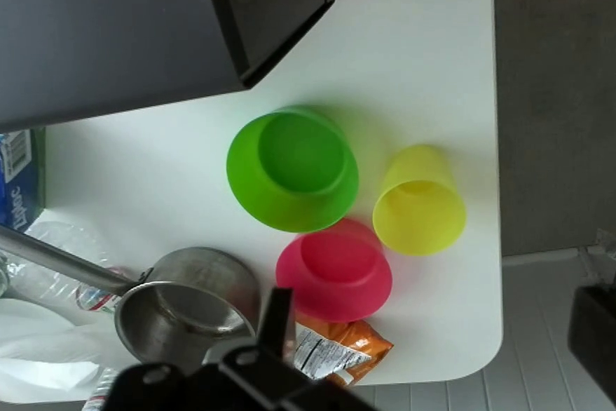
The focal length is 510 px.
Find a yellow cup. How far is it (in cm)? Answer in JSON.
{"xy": [419, 217], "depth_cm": 48.4}
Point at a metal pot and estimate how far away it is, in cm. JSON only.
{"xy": [188, 308], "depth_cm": 61.9}
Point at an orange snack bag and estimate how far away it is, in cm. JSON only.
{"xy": [338, 348], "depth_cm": 57.8}
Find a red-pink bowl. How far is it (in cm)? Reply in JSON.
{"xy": [335, 271], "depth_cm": 56.2}
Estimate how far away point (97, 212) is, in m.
0.560
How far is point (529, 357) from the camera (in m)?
1.083
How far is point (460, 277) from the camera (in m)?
0.559
